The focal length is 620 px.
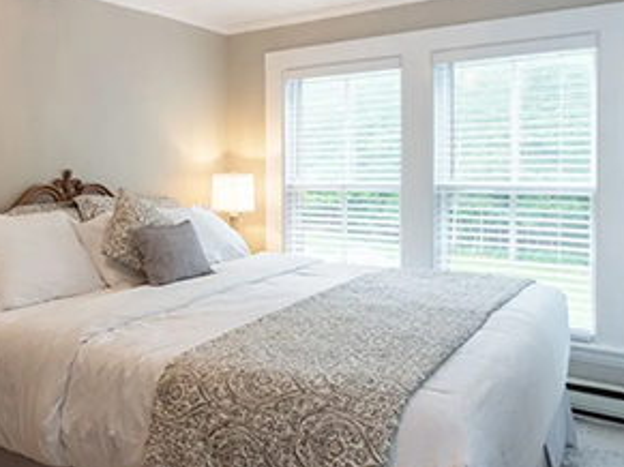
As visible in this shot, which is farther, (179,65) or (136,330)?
(179,65)

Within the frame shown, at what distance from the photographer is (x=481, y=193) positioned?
4.12 m

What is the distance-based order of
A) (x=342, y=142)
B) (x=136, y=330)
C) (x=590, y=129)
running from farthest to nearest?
1. (x=342, y=142)
2. (x=590, y=129)
3. (x=136, y=330)

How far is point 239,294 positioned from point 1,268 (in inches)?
41.2

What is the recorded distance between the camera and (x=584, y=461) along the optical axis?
3.29 meters

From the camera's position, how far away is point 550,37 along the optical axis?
12.6 ft

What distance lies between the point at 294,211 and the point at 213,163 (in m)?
0.74

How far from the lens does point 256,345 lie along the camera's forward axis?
74.2 inches

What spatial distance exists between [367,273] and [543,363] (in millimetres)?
1158

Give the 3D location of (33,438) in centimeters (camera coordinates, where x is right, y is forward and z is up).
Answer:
(-90, 187, -66)

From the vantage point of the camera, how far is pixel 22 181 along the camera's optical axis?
3.16m

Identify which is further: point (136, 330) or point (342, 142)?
point (342, 142)

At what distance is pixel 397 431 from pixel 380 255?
3008 mm

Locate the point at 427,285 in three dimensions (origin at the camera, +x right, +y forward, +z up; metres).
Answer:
(0.48, 2.93, -0.23)

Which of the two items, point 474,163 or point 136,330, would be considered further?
point 474,163

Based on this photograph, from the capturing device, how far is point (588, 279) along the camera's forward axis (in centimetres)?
389

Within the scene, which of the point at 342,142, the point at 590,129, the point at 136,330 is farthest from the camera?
the point at 342,142

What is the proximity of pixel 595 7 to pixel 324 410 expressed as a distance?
3.15 meters

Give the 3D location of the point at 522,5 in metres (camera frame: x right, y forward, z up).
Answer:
(1.18, 3.91, 1.36)

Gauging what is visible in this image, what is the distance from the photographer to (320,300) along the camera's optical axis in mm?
2567

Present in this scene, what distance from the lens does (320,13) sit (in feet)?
14.6

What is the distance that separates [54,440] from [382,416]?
106 cm

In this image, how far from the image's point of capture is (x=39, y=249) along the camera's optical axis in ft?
8.74
